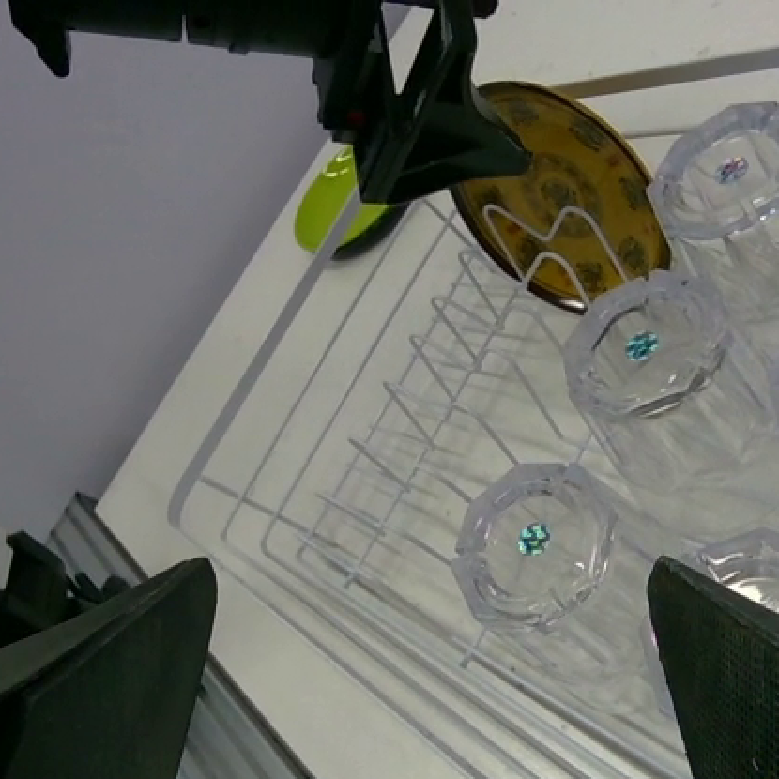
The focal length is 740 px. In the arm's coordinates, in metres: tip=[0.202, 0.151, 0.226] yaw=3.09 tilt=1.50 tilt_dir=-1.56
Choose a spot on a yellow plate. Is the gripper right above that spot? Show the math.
Yellow plate: pixel (588, 169)
Going straight down, the gripper lands at: (771, 747)
Offset right in the picture: about 0.007 m (as if seen from straight overhead; perspective puts the point's pixel left of the landing spot)
Offset up in the picture: about 0.256 m
Picture right, in the arm's axes = (cos(yaw), sin(yaw)) = (cos(3.09), sin(3.09)) = (-0.999, 0.052)
Picture up, in the arm's axes = (-sin(yaw), cos(yaw)) = (-0.052, -0.999)
Move = offset right * picture right + offset up * picture up = 0.007 * (-0.999, 0.052) + 0.256 * (-0.052, -0.999) = (-0.020, -0.255) m
Target = tip + move = (0.202, 0.151) + (-0.020, -0.255) = (0.182, -0.104) m
Distance to move = sqrt((-0.020)^2 + (-0.255)^2) = 0.256 m
Lined up (within 0.02 m)? 0.256 >= 0.02, so no
